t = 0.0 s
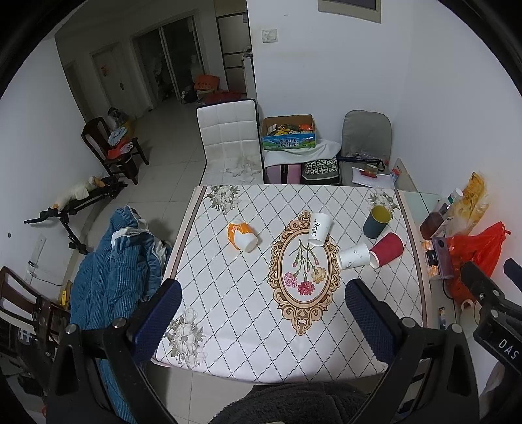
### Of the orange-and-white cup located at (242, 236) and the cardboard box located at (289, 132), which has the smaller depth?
The orange-and-white cup.

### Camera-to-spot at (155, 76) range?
Roughly 332.8 cm.

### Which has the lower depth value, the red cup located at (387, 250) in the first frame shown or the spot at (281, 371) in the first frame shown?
The spot at (281, 371) in the first frame shown.

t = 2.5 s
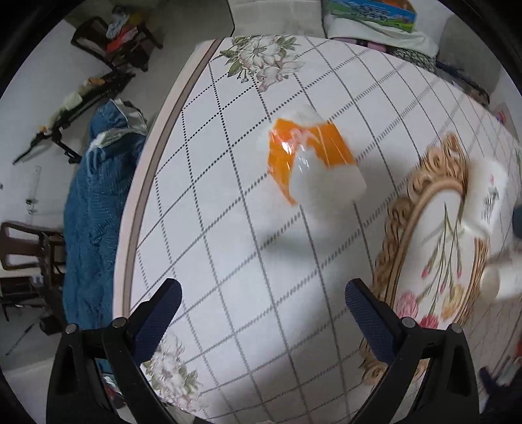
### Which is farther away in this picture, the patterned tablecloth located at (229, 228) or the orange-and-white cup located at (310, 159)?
The patterned tablecloth.

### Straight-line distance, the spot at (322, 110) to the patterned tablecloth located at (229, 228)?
Roughly 18.0 cm.

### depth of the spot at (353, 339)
Roughly 18.1 cm.

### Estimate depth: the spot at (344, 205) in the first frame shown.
Roughly 69.4 cm.

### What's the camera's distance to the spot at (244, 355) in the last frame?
Roughly 20.3 cm.

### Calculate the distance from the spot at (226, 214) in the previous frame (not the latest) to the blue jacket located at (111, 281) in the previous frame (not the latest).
Roughly 74.7 cm.

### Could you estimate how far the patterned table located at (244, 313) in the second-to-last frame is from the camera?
Roughly 50.6 cm.

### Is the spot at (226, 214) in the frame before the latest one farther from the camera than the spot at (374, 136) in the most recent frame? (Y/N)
Y.

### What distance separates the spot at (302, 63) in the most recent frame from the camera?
Roughly 21.9 cm.

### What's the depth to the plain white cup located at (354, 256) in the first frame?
Roughly 51.4 cm.

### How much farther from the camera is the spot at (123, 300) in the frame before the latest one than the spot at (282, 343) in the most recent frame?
57.0 cm.

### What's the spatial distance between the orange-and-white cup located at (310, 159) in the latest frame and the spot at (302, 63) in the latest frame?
Roughly 20.1 cm.

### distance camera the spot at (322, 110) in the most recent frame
Roughly 20.9 cm.

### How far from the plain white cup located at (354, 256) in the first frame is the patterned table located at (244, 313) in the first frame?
Roughly 34.3 cm.

